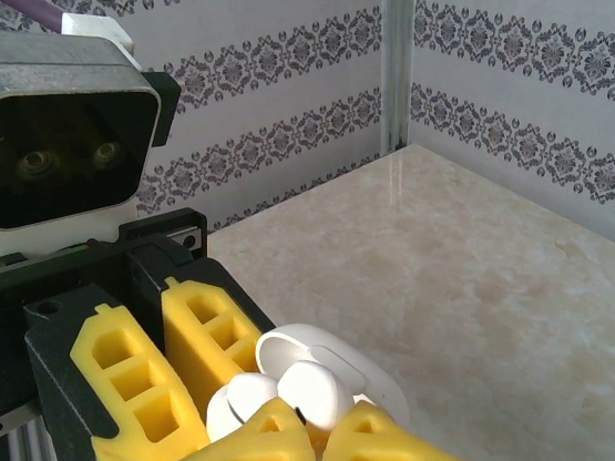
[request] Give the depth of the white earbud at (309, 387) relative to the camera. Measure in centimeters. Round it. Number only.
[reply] 8
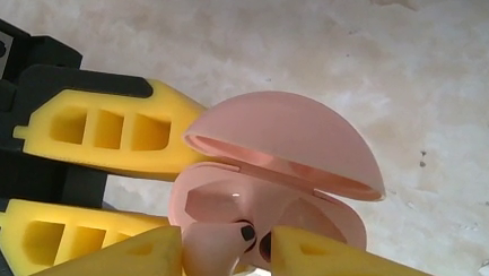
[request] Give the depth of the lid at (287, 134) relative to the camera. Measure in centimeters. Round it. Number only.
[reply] 10
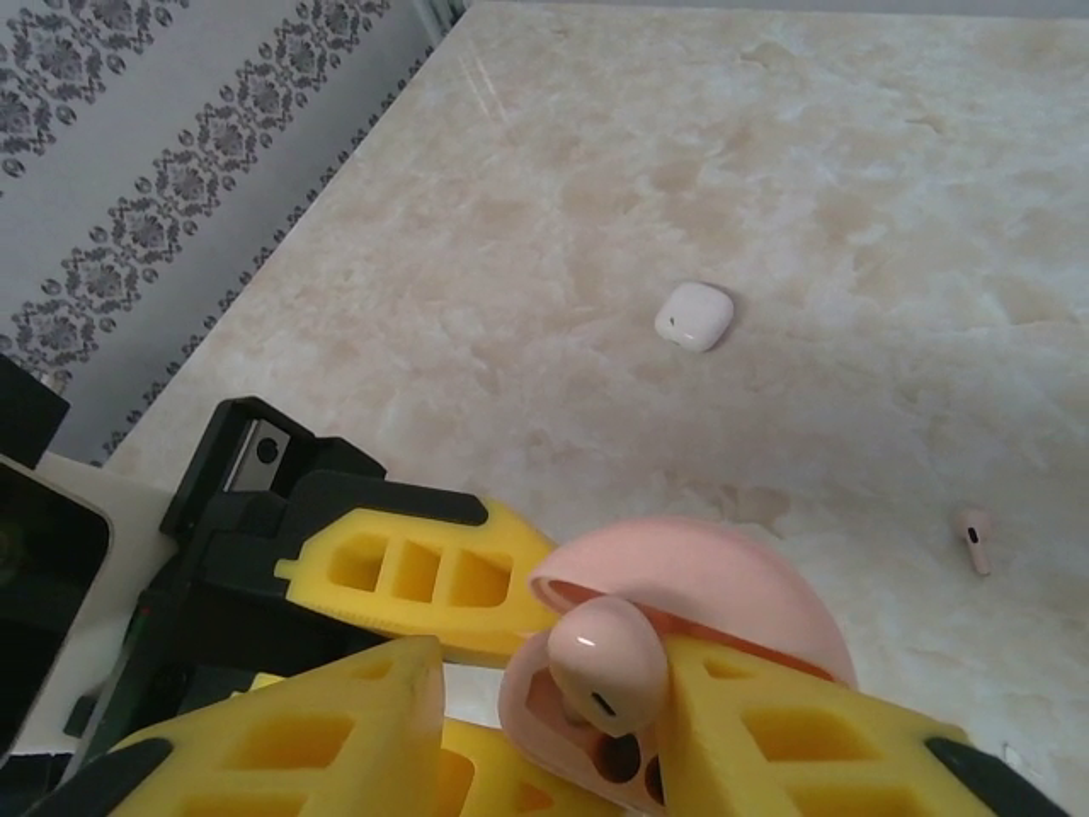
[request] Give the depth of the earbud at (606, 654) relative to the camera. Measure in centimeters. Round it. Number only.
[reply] 8
